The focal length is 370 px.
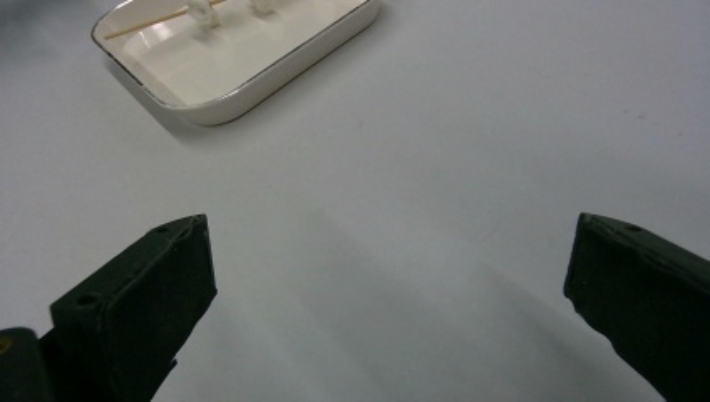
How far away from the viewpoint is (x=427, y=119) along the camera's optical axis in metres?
0.166

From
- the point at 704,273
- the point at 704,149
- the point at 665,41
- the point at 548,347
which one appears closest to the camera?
the point at 704,273

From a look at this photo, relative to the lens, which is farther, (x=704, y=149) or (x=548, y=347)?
(x=704, y=149)

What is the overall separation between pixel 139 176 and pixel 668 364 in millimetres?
197

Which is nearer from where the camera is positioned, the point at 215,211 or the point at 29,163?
the point at 215,211

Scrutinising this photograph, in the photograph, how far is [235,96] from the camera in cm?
17.1

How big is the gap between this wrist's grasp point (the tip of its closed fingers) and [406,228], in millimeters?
26

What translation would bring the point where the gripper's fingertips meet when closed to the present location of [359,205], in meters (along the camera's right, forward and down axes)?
(-0.007, 0.033, -0.005)

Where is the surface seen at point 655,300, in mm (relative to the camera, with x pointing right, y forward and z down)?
(54, 65, 18)

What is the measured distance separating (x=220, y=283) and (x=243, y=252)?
14mm

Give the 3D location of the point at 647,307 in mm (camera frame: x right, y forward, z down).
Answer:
(54, 66, 20)

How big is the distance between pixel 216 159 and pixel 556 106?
0.156 metres

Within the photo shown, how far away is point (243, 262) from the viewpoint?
0.454 feet

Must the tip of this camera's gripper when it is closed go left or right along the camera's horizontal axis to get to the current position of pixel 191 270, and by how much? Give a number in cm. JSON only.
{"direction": "left", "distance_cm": 4.4}

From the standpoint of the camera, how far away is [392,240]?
134 millimetres

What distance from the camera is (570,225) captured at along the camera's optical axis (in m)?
0.126

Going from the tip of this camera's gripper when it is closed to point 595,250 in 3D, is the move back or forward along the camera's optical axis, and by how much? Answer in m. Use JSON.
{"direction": "back", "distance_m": 0.036}

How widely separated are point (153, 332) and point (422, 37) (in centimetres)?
19.3

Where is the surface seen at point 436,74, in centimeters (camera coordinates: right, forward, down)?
(4.1, 18.2, -6.3)

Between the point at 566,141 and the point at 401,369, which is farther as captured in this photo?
the point at 566,141

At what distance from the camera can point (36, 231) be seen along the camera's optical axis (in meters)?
0.164

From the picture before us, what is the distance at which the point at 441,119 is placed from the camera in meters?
0.164

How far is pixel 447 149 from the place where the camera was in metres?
0.154

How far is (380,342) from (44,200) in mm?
176

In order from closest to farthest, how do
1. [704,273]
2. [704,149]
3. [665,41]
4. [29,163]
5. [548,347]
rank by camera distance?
[704,273] → [548,347] → [704,149] → [665,41] → [29,163]

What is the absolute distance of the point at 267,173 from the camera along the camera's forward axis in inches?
6.40
